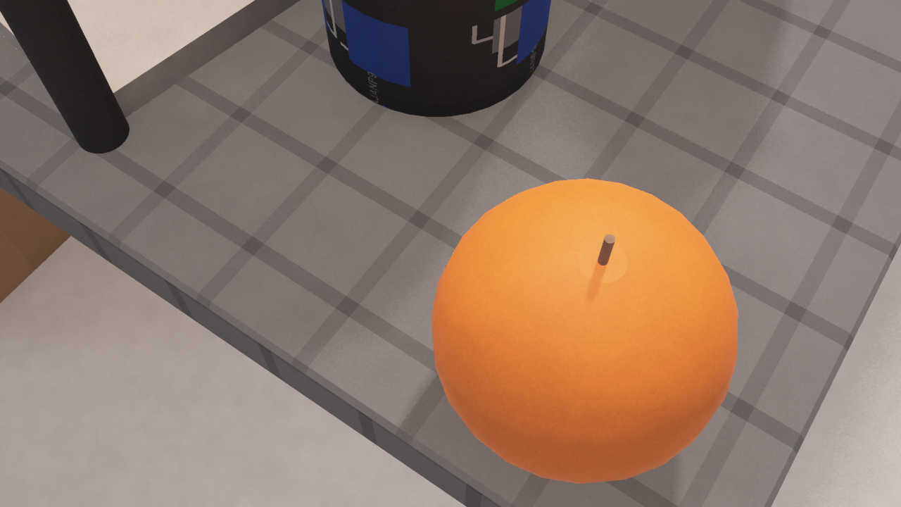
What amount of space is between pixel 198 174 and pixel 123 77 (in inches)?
1.78

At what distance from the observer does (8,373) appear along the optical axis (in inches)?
49.22

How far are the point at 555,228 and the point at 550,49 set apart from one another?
147 mm

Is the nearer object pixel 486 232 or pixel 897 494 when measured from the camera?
pixel 486 232

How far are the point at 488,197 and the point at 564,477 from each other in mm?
115

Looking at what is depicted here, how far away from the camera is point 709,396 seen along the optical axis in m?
0.213

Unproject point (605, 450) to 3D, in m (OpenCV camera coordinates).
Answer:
(0.037, 0.047, 0.209)

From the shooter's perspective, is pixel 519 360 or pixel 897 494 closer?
pixel 519 360

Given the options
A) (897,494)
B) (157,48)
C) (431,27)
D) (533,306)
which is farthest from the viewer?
(897,494)

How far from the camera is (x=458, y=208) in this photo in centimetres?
30.5

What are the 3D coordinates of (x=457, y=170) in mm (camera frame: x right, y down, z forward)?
(3, -30, 313)

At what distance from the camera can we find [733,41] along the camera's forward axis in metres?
0.345

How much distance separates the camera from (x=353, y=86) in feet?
1.058

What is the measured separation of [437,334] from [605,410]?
0.050m

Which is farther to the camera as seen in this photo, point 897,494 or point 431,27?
point 897,494

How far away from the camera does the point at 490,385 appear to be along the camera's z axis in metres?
0.211

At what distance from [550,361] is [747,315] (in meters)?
0.111

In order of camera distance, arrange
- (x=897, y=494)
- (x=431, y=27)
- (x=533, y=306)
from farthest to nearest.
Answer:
1. (x=897, y=494)
2. (x=431, y=27)
3. (x=533, y=306)

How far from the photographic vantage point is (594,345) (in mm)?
201

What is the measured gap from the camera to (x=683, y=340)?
0.205m

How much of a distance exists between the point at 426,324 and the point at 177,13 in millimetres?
155

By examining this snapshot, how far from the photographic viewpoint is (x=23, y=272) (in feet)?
4.314

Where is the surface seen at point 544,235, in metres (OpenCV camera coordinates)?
(0.023, -0.004, 0.214)
